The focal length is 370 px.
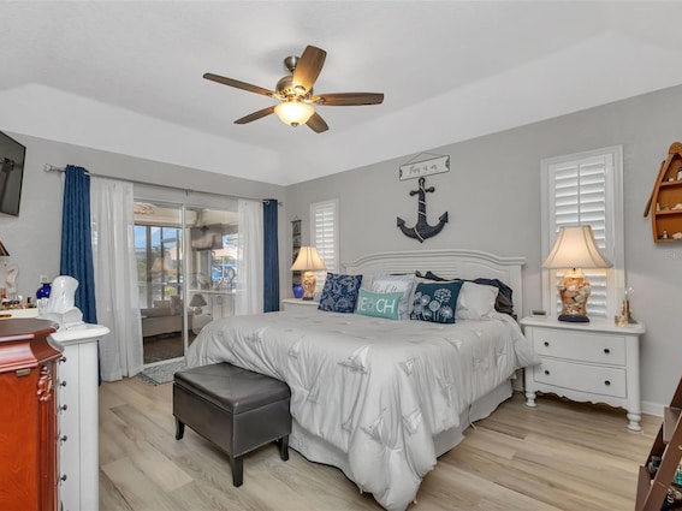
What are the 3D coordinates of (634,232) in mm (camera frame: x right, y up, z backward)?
(2344, 183, -3072)

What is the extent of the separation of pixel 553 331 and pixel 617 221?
1.04 m

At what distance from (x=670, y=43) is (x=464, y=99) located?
1.47 meters

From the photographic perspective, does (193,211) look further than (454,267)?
Yes

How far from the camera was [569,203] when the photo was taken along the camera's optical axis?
3.35 meters

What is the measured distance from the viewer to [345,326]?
2.87m

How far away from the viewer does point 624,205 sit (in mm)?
3105

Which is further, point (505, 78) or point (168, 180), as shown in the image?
point (168, 180)

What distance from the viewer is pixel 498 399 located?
317 cm

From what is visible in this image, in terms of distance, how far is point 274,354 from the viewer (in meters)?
2.51

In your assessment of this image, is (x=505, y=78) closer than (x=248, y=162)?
Yes

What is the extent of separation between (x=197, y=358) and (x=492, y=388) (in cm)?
235

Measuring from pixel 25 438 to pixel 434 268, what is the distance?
3.69 meters

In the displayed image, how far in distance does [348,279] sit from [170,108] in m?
2.66

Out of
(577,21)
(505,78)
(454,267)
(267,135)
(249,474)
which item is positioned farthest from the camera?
(267,135)

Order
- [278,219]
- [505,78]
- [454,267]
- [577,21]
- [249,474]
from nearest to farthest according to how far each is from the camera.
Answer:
[249,474] → [577,21] → [505,78] → [454,267] → [278,219]

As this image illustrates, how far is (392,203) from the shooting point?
4.58m

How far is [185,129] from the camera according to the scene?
453 centimetres

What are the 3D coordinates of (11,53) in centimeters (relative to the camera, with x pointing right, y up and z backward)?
(-246, 151, -267)

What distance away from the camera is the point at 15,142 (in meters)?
3.01

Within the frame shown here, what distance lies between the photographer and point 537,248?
3521 millimetres

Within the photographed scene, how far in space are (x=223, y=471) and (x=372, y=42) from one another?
3132 mm

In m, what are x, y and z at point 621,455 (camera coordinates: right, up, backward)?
(1.77, -1.26, -2.42)
